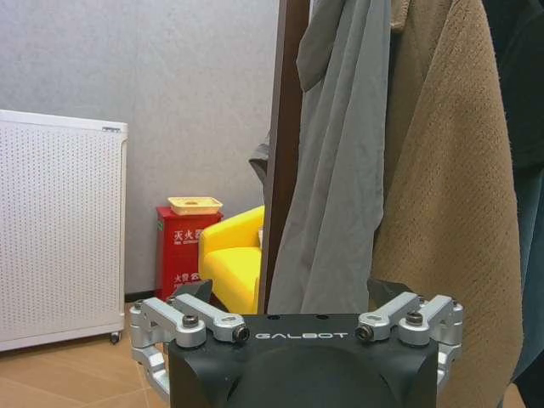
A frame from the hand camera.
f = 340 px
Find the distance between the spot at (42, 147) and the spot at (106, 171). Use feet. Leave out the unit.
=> 0.8
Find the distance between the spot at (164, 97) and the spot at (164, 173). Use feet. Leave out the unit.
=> 1.4
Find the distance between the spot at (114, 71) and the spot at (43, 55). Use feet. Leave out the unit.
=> 1.0
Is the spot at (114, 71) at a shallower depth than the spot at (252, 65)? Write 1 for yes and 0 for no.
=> 1
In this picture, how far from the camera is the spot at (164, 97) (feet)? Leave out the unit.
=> 6.1
